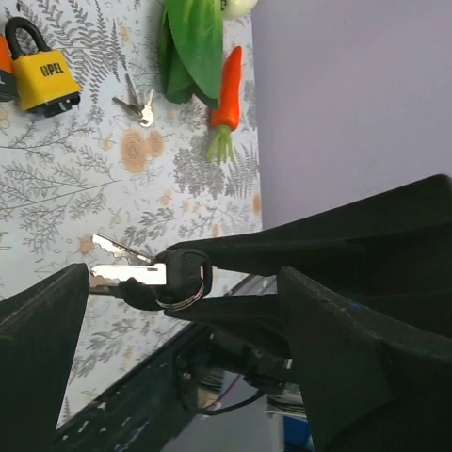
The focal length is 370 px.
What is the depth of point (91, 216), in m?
0.351
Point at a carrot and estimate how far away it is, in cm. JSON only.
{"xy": [224, 120], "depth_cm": 51.7}
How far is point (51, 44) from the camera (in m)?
0.307
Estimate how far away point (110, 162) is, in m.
0.371
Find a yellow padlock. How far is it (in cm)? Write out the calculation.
Pixel: (46, 85)
Edges: (33, 23), (54, 115)
Apparent size = √((54 − 33)² + (115 − 23)²) = 94 px
Actual size ≈ 7.0 cm
Distance = focal length × actual size / apparent size = 370 × 7.0 / 94 = 27.6 cm
